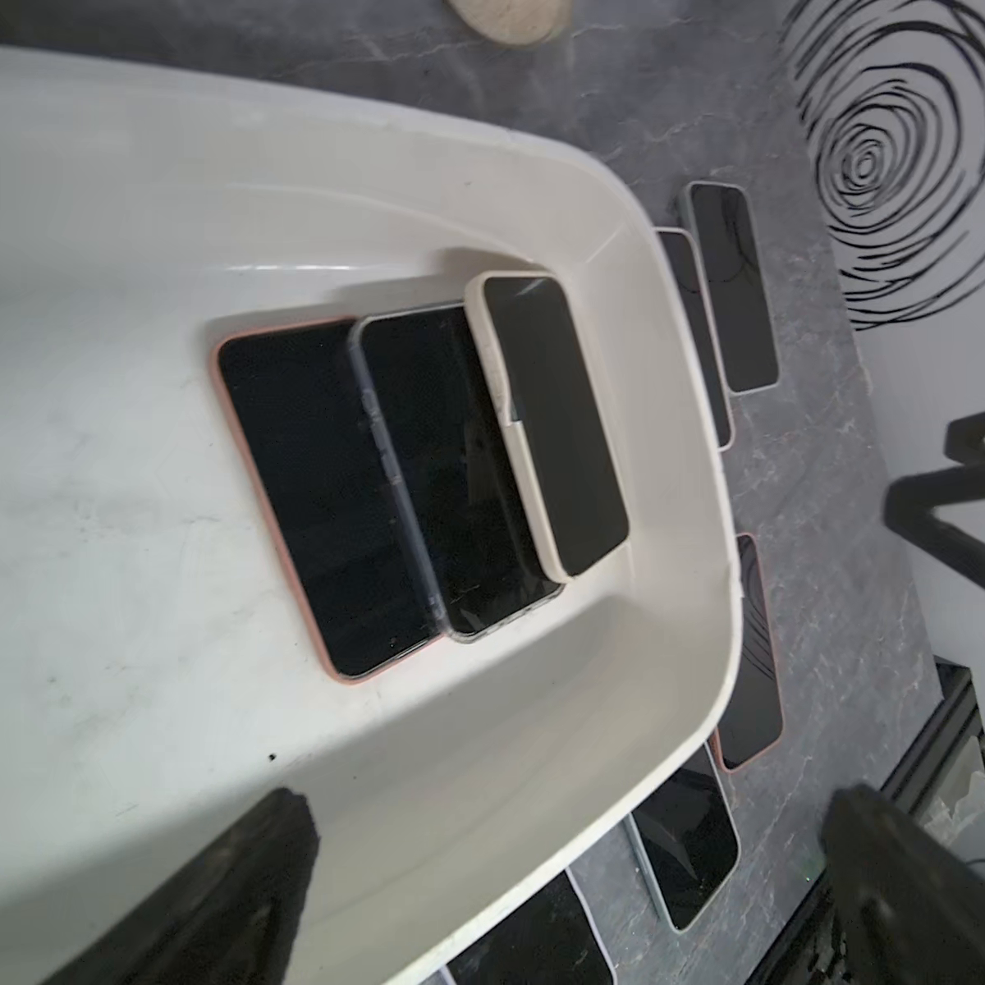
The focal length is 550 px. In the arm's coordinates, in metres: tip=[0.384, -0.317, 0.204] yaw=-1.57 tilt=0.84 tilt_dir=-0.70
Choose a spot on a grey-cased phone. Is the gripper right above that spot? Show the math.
Grey-cased phone: at (442, 477)
Spot straight below the gripper: (329, 671)
Offset right in the image ≈ 0.044 m
Offset up in the image ≈ 0.083 m
Image right, in the arm's axes = (cos(yaw), sin(yaw)) = (cos(-1.57), sin(-1.57)) = (0.001, -1.000)
Image up, in the arm's axes = (-sin(yaw), cos(yaw)) = (1.000, 0.001)
Move = offset right * image right + offset up * image up = 0.044 * (0.001, -1.000) + 0.083 * (1.000, 0.001) = (0.083, -0.044) m
Goal = tip + move = (0.384, -0.317) + (0.083, -0.044) = (0.467, -0.361) m
Distance to move = sqrt(0.083^2 + (-0.044)^2) = 0.094 m
Lined up (within 0.02 m)? 0.094 >= 0.02, so no
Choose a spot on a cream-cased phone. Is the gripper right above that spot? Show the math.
Cream-cased phone: at (552, 417)
Spot straight below the gripper: (329, 671)
Offset right in the image ≈ 0.098 m
Offset up in the image ≈ 0.116 m
Image right, in the arm's axes = (cos(yaw), sin(yaw)) = (cos(-1.57), sin(-1.57)) = (0.001, -1.000)
Image up, in the arm's axes = (-sin(yaw), cos(yaw)) = (1.000, 0.001)
Move = offset right * image right + offset up * image up = 0.098 * (0.001, -1.000) + 0.116 * (1.000, 0.001) = (0.116, -0.098) m
Goal = tip + move = (0.384, -0.317) + (0.116, -0.098) = (0.500, -0.415) m
Distance to move = sqrt(0.116^2 + (-0.098)^2) = 0.152 m
Lined up (within 0.02 m)? 0.152 >= 0.02, so no
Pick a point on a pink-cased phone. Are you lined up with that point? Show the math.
Pink-cased phone: at (312, 503)
Spot straight below the gripper: (329, 671)
Offset right in the image ≈ -0.011 m
Offset up in the image ≈ 0.068 m
Image right, in the arm's axes = (cos(yaw), sin(yaw)) = (cos(-1.57), sin(-1.57)) = (0.001, -1.000)
Image up, in the arm's axes = (-sin(yaw), cos(yaw)) = (1.000, 0.001)
Move = offset right * image right + offset up * image up = -0.011 * (0.001, -1.000) + 0.068 * (1.000, 0.001) = (0.068, 0.011) m
Goal = tip + move = (0.384, -0.317) + (0.068, 0.011) = (0.452, -0.306) m
Distance to move = sqrt(0.068^2 + 0.011^2) = 0.069 m
Lined up (within 0.02 m)? 0.069 >= 0.02, so no
